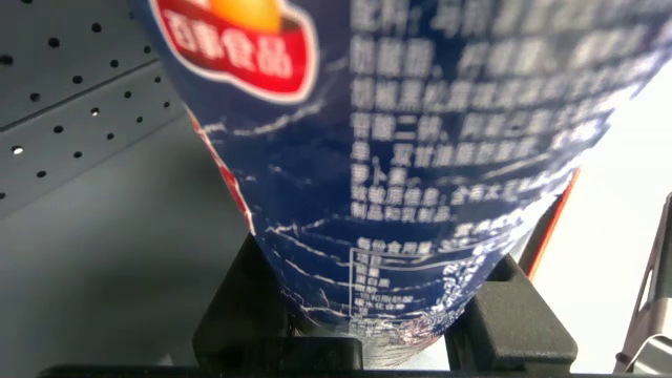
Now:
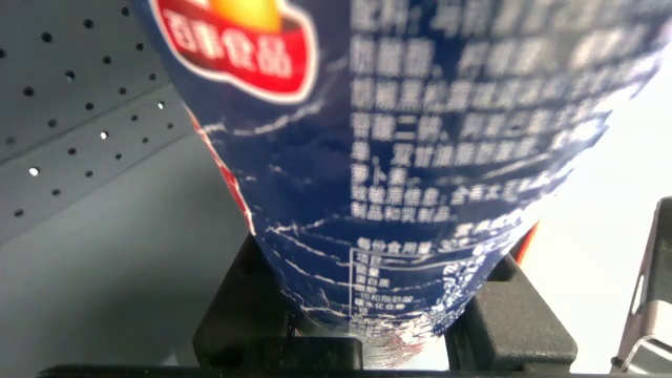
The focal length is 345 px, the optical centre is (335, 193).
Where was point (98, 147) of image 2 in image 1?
[87, 125]
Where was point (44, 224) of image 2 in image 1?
[29, 207]
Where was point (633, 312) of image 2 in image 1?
[640, 309]
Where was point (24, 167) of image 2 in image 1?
[6, 146]
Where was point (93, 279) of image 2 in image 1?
[84, 268]
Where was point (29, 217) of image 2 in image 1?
[12, 200]
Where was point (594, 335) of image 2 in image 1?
[600, 331]
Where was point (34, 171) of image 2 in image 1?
[17, 151]
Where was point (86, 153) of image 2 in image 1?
[74, 132]
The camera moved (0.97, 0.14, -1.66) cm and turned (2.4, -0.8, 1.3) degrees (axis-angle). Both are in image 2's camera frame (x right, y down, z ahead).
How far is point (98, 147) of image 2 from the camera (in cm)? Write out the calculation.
In image 1: (87, 125)
Lens distortion: small
With the camera's turn undone = (87, 125) rotated by (-2.4, 0.8, -1.3) degrees = (95, 146)
Disparity in x = 95 - 98 = -3 px, too small to triangulate
Depth: about 25.5 cm
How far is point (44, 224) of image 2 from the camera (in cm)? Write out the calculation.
In image 1: (29, 207)
Lens distortion: small
With the camera's turn undone = (29, 207) rotated by (-2.4, 0.8, -1.3) degrees = (37, 228)
Disparity in x = 37 - 44 = -7 px, too small to triangulate
Depth: about 24.8 cm
